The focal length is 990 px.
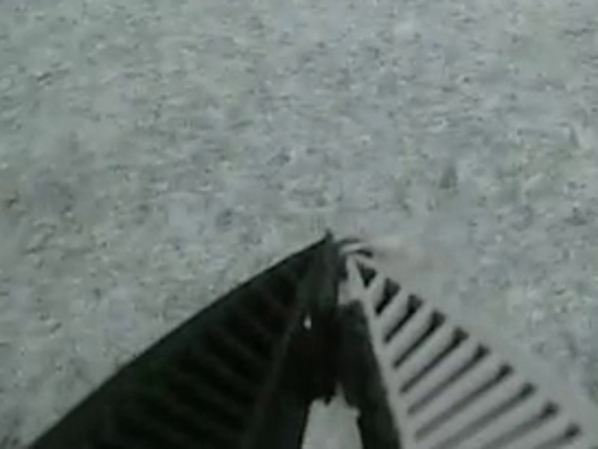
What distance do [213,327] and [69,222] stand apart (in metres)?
0.195

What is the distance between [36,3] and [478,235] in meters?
0.215

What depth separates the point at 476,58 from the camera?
0.342 meters

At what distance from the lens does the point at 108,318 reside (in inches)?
10.74

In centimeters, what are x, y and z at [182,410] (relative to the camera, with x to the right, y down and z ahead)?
(-1.2, 1.8, 10.4)

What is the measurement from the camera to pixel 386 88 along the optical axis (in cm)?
33.5

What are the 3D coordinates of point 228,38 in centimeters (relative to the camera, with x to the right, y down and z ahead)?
(-2.6, -6.9, 36.6)

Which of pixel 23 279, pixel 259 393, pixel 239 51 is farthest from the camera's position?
pixel 239 51

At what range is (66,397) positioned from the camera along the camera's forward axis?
0.255 metres

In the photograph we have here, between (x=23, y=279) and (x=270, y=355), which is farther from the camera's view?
(x=23, y=279)

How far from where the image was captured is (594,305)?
0.843 ft

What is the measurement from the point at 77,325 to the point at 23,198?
59mm

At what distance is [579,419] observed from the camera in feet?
0.314

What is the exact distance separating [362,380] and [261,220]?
0.183 meters

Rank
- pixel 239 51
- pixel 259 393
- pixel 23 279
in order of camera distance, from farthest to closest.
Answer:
pixel 239 51
pixel 23 279
pixel 259 393

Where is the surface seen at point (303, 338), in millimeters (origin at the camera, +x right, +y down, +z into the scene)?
(1, 13, 120)

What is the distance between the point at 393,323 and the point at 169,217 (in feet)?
0.622

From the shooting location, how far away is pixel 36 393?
258mm

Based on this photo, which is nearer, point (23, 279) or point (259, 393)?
point (259, 393)

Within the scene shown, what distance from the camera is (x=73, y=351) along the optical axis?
0.873 ft

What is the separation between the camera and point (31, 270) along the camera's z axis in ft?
0.948

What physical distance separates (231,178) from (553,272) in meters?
0.103
